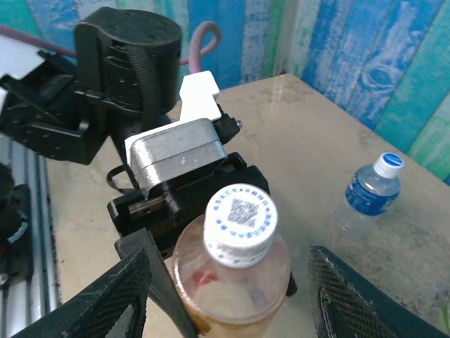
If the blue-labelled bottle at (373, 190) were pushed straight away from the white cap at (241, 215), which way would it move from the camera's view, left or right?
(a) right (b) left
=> a
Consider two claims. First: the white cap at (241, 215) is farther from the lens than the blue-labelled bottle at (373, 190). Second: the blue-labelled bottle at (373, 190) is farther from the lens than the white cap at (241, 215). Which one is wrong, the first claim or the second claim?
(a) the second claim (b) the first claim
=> b
